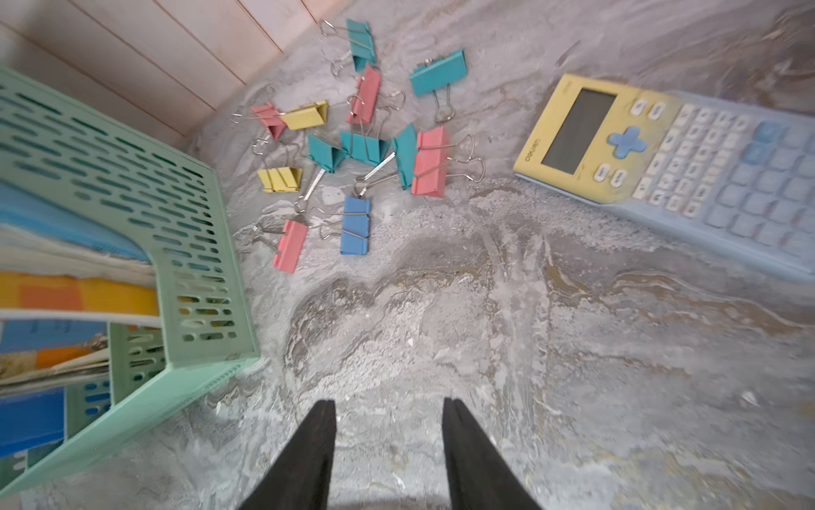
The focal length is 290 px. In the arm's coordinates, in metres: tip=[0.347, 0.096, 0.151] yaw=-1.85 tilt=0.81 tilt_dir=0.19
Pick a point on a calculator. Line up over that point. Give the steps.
Calculator: at (617, 142)
Going straight down, the gripper lands at: (473, 364)
Gap right in the image ≈ 0.109 m
Gap up in the image ≈ 0.144 m
Image right, in the arm's axes = (cos(yaw), sin(yaw)) = (cos(-1.85), sin(-1.85)) = (-0.276, -0.961)
Image up, in the arm's axes = (-sin(yaw), cos(yaw)) = (0.961, -0.276)
Move = gap right × image right + gap up × image up = 0.109 × (-0.276, -0.961) + 0.144 × (0.961, -0.276) = (0.108, -0.144) m
Goal = tip + move = (0.347, 0.096) + (0.108, -0.144) = (0.455, -0.048) m
Distance to move = √(0.108² + (-0.144)²) = 0.180 m
Lined up already (within 0.02 m)? 0.180 ≥ 0.02, so no
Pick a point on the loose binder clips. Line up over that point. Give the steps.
Loose binder clips: at (363, 148)
Going straight down, the gripper lands at: (473, 364)
Gap right in the image ≈ -0.095 m
Gap up in the image ≈ 0.189 m
Image right, in the arm's axes = (cos(yaw), sin(yaw)) = (cos(-1.85), sin(-1.85)) = (-0.276, -0.961)
Image up, in the arm's axes = (-sin(yaw), cos(yaw)) = (0.961, -0.276)
Move = gap right × image right + gap up × image up = -0.095 × (-0.276, -0.961) + 0.189 × (0.961, -0.276) = (0.208, 0.039) m
Goal = tip + move = (0.347, 0.096) + (0.208, 0.039) = (0.555, 0.135) m
Distance to move = √(0.208² + 0.039²) = 0.212 m
Lined up already (within 0.02 m)? 0.212 ≥ 0.02, so no
